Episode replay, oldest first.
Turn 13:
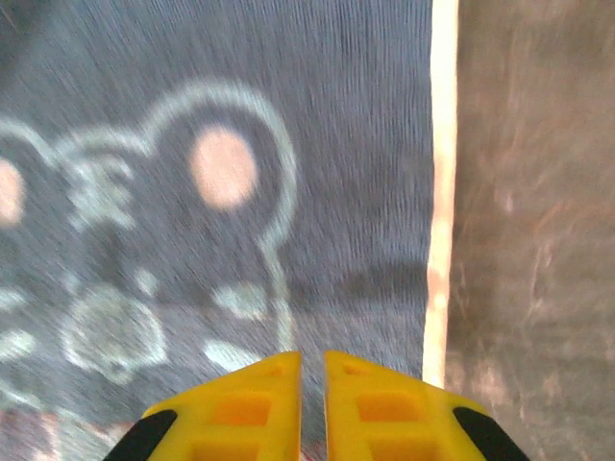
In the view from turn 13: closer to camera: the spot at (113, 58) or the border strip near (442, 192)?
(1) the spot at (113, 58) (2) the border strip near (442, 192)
2
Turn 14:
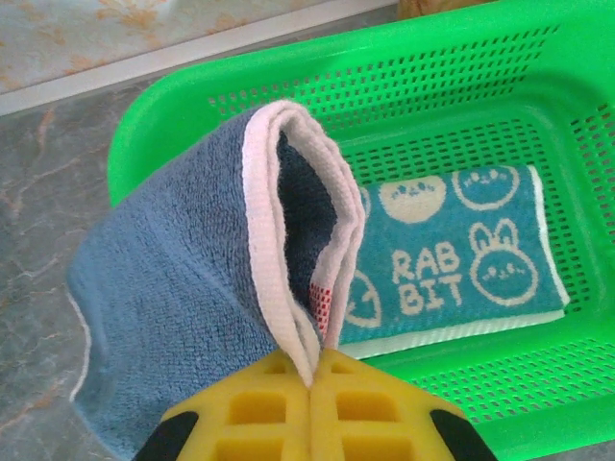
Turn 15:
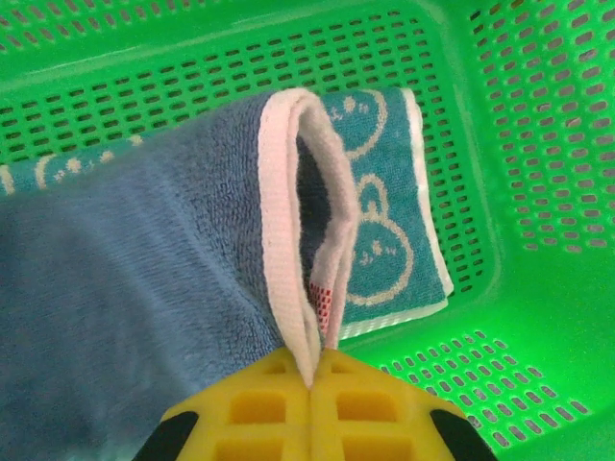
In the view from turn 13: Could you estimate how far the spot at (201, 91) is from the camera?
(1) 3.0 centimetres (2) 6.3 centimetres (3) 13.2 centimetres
3
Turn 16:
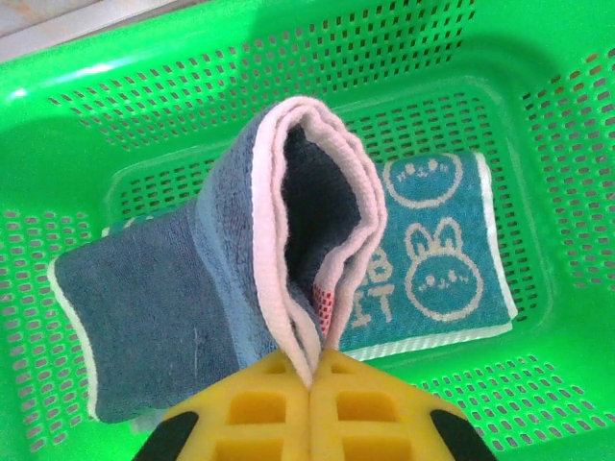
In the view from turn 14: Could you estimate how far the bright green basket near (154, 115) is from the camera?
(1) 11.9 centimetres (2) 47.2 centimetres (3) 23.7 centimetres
3
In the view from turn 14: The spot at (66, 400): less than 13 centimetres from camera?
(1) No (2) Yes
1
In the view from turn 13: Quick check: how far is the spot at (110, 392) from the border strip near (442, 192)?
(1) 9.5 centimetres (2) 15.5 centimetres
2
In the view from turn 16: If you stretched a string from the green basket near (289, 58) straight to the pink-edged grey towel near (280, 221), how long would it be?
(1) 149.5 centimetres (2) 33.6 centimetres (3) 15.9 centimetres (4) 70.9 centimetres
3
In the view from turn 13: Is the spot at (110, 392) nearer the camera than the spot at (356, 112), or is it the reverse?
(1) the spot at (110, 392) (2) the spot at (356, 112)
2
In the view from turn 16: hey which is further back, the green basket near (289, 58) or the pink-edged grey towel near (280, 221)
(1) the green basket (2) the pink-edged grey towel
1
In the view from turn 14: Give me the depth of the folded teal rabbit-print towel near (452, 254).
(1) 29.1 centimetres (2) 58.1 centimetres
1
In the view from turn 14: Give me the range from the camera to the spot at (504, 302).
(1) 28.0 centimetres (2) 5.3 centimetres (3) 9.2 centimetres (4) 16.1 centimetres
1
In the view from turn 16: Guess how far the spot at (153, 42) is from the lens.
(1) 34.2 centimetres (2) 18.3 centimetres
2
